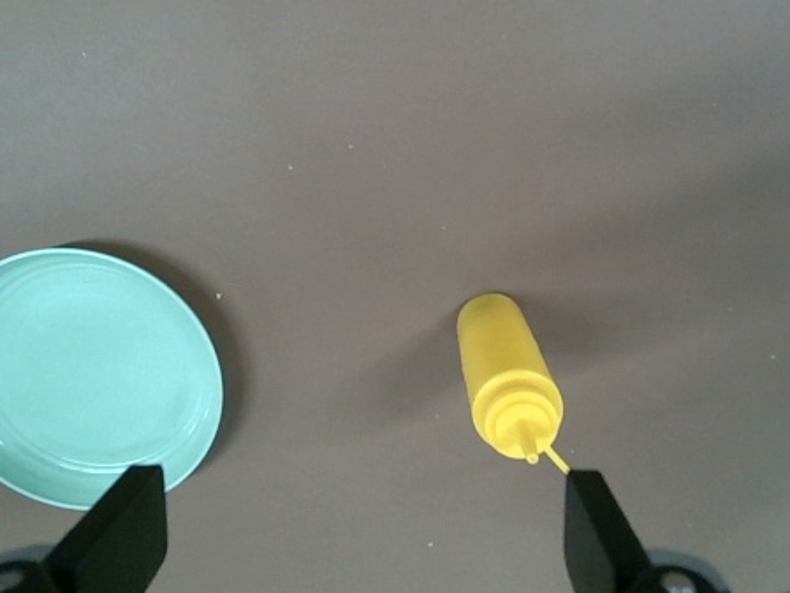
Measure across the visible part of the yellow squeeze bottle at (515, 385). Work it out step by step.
True size ≈ 4.4 cm
Opposite edges: (468, 395), (550, 378)
Size in pixels = √((550 - 468)² + (395 - 378)²) = 84 px
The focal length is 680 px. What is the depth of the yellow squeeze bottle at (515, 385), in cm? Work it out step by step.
Distance from the camera = focal length × true size / size in pixels = 680 × 4.4 / 84 = 35.6 cm
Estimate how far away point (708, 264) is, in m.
0.477
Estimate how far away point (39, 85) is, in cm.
44.4
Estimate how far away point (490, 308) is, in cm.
44.6
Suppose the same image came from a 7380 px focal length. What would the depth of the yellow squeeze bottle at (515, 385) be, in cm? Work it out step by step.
Distance from the camera = focal length × true size / size in pixels = 7380 × 4.4 / 84 = 386.6 cm
